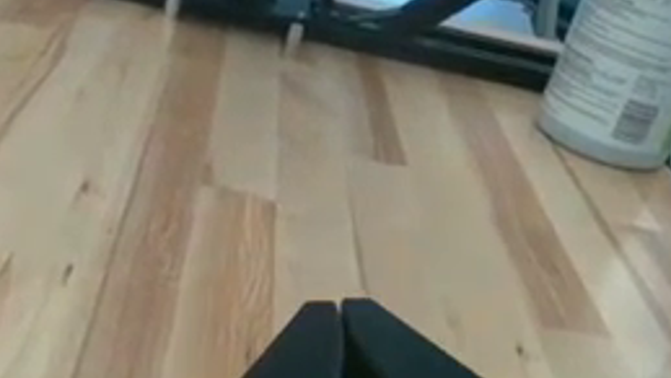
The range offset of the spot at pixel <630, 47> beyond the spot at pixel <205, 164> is thirteen centimetres.
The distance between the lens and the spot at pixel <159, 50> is sixty-three centimetres.
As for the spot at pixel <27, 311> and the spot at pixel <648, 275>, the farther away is the spot at pixel <648, 275>.
